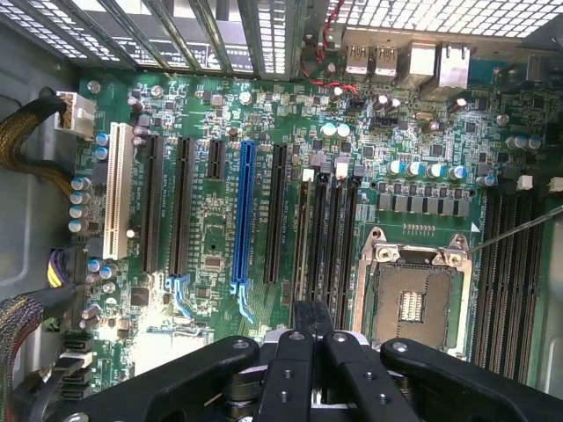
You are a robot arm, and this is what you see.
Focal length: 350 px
> Checking: how far is the open CPU socket near 413,300 from my camera right now? Answer in a sentence.
The camera is 9.0 inches from the open CPU socket near 413,300.
> Depth of the green motherboard near 202,256 from the viewer? Answer in a sentence.
I'd estimate 9.0 inches.
> Please report the distance between the lens and the ram near 301,239. Tell me briefly.
9.0 inches.
> What is the depth value of the point at 475,372? Answer in a sentence.
It's about 3.5 inches away.
